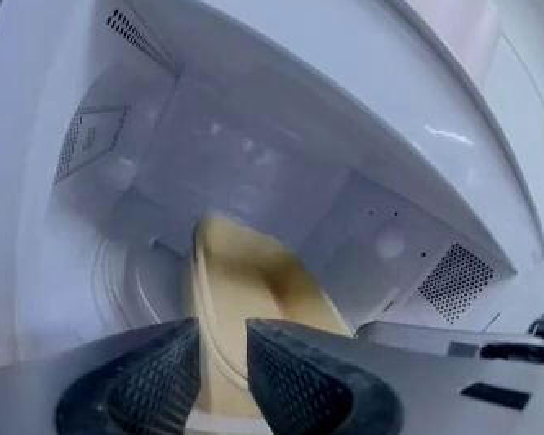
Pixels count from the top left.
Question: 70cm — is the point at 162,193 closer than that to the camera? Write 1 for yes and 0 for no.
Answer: 1

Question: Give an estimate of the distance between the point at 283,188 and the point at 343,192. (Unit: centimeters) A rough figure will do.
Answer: My estimate is 9cm.

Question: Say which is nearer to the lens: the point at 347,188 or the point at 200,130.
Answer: The point at 200,130 is closest.

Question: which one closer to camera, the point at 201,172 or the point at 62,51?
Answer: Pretty sure it's the point at 62,51.

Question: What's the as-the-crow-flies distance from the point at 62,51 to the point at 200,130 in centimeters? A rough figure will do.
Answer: The distance is about 27cm.

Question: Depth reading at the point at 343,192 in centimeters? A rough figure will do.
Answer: The point at 343,192 sits about 38cm away.

